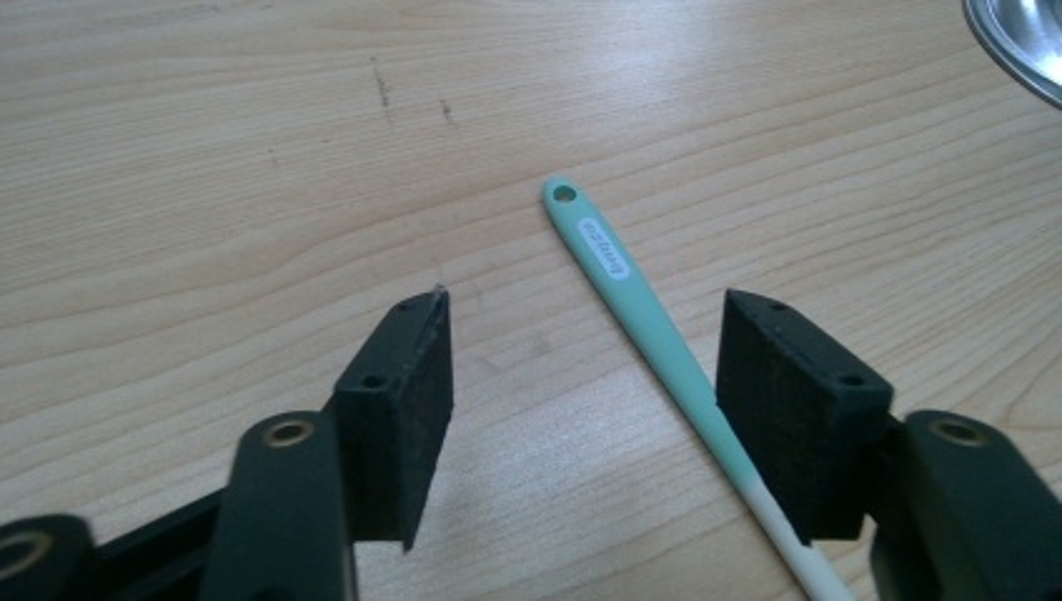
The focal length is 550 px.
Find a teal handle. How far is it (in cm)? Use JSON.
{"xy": [594, 244], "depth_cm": 16.8}
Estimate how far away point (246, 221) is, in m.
0.176
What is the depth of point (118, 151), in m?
0.189
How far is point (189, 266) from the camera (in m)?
0.168
